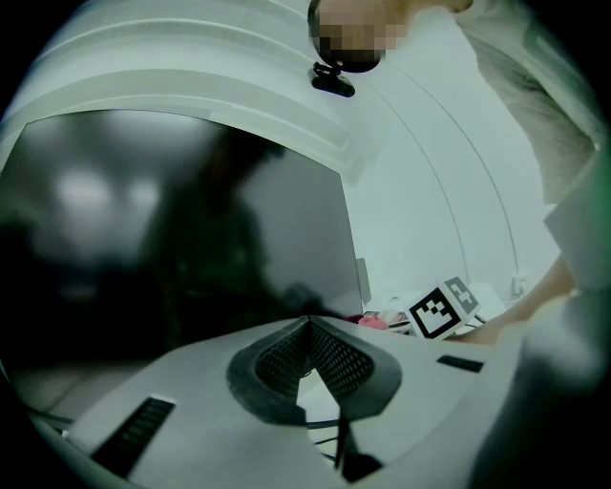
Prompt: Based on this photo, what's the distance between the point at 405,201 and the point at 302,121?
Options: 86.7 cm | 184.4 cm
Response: 86.7 cm

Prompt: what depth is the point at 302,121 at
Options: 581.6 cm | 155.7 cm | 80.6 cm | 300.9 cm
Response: 80.6 cm

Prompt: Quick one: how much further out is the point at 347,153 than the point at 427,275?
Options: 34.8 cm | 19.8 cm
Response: 34.8 cm

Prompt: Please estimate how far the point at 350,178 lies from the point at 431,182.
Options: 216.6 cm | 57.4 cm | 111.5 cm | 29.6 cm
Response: 57.4 cm

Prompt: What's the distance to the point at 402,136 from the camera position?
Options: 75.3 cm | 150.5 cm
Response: 75.3 cm

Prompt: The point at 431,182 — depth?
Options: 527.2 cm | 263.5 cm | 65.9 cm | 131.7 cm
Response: 65.9 cm

